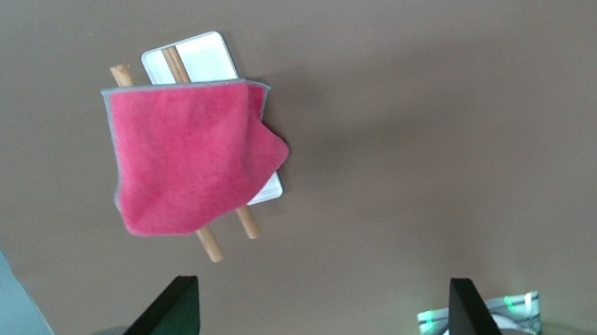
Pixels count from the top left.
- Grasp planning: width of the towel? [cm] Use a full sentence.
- The true width of the towel is 14.9 cm.
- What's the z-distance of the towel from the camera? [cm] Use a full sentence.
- Judging by eye, the towel is 44.3 cm from the camera.
